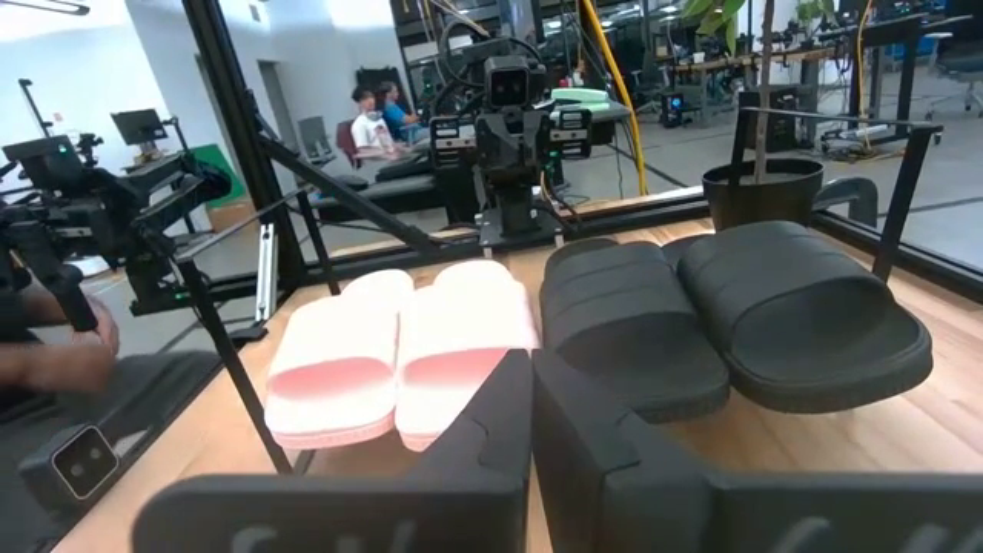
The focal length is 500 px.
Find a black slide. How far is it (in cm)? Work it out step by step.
Location: (824, 347)
Edges: (723, 355), (876, 278)
Size in the image = √((876 − 723)² + (355 − 278)²) = 171 px
Physical size ≈ 9.3 cm
Depth = focal length × physical size / size in the image = 500 × 9.3 / 171 = 27.2 cm
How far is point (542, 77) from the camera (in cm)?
57.0
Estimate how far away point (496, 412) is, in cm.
7.4
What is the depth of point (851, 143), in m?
4.020
